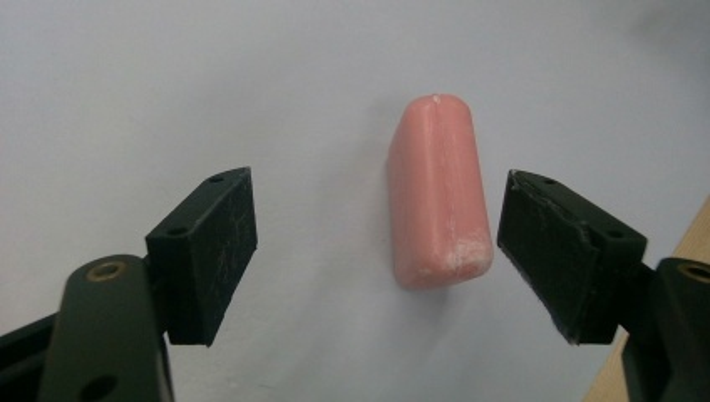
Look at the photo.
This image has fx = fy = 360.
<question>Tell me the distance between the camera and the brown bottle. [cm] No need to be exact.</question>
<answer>No brown bottle in view, so I can't say.</answer>
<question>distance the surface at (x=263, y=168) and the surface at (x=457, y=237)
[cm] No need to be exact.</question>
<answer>11 cm</answer>
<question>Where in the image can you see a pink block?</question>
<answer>(x=436, y=193)</answer>
